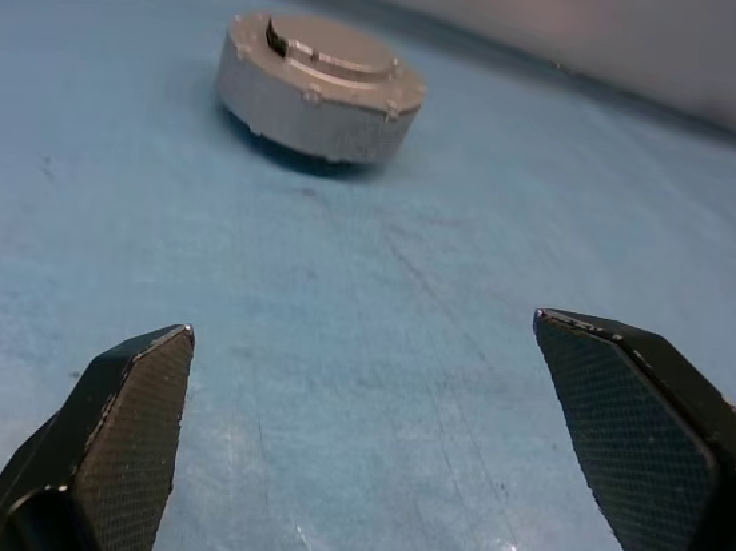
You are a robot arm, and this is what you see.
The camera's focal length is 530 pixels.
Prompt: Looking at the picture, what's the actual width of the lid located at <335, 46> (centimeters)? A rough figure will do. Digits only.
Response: 9

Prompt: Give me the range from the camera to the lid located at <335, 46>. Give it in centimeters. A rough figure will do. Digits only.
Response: 23

